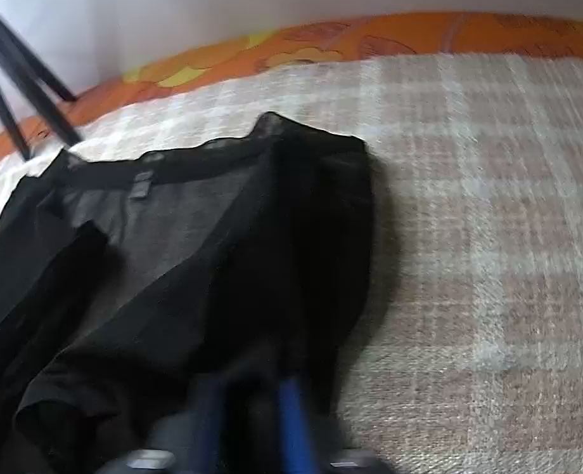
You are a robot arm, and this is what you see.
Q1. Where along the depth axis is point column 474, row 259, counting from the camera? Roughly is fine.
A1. 14 cm

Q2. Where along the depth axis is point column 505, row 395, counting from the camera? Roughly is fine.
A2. 11 cm

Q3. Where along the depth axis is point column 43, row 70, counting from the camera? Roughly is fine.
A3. 29 cm

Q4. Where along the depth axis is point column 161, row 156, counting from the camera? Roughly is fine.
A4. 23 cm

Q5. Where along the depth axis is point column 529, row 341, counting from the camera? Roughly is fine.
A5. 12 cm

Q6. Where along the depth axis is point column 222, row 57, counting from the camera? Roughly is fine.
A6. 29 cm

